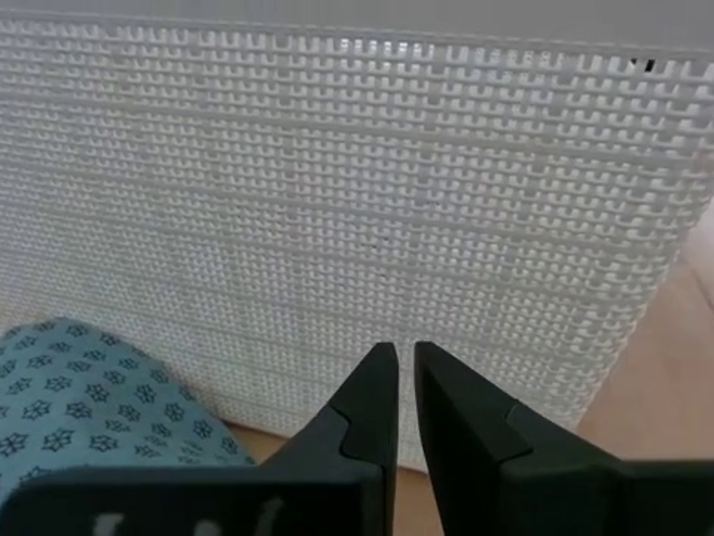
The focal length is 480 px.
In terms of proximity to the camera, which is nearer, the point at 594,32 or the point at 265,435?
the point at 594,32

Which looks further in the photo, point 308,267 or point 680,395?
point 680,395

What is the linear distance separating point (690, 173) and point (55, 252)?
8.71 inches

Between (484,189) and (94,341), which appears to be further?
(94,341)

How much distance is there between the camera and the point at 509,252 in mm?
141

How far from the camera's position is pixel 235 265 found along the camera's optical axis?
17.4 cm

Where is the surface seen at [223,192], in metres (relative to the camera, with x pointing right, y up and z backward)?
(-0.043, 0.024, -0.156)

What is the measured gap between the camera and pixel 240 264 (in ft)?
0.568

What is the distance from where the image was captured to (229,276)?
178mm

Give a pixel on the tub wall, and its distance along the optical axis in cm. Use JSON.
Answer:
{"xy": [322, 194], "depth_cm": 14.6}

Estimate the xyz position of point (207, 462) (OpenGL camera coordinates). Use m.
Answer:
(-0.062, -0.080, -0.197)

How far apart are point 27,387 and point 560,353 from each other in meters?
0.195

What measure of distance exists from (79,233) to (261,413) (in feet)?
0.371

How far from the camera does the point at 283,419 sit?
0.751 ft

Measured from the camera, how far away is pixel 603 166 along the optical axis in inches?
4.70

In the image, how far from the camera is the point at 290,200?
15.1 cm

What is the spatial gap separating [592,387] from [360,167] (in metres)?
0.110

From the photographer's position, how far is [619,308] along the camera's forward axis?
0.143m
